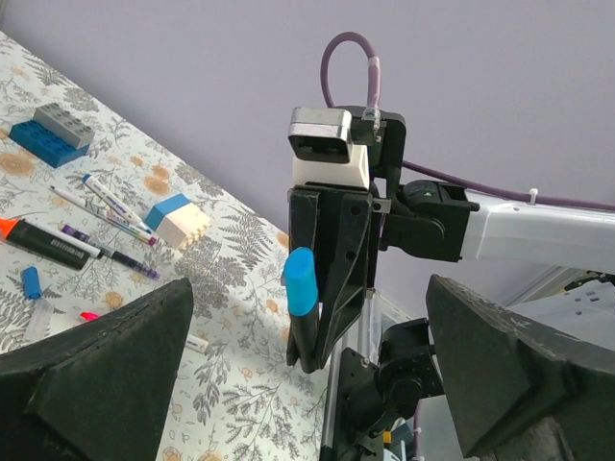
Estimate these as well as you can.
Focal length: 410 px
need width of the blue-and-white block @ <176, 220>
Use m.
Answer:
0.067 metres
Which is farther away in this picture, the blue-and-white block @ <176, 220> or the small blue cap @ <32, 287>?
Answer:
the blue-and-white block
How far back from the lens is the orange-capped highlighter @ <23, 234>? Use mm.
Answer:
404 millimetres
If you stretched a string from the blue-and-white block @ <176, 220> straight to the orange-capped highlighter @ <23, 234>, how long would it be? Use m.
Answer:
0.173 metres
